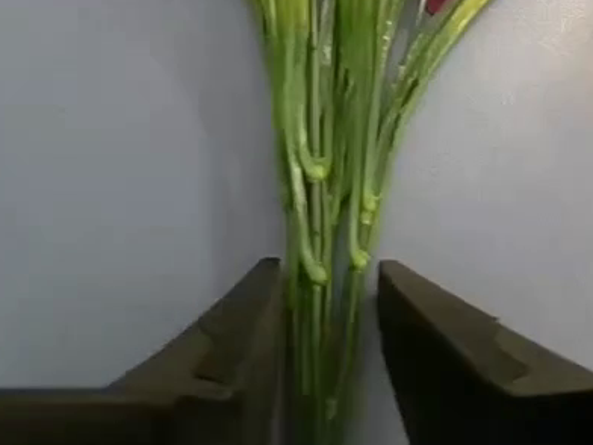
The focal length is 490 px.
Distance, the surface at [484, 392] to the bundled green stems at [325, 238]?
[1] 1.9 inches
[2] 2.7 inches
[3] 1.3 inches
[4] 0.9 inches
[1] 1.9 inches
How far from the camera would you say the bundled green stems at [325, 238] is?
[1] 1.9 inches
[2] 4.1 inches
[2] 4.1 inches
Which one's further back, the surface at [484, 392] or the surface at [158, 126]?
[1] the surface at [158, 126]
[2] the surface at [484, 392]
[1] the surface at [158, 126]
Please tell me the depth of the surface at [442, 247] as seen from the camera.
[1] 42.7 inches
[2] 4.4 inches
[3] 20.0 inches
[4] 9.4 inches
[2] 4.4 inches
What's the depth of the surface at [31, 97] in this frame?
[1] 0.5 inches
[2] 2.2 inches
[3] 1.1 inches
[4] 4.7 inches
[4] 4.7 inches
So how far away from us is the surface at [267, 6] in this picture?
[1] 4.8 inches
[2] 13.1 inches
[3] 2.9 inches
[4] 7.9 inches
[1] 4.8 inches
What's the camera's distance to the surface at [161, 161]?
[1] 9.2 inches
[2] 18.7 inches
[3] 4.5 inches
[3] 4.5 inches
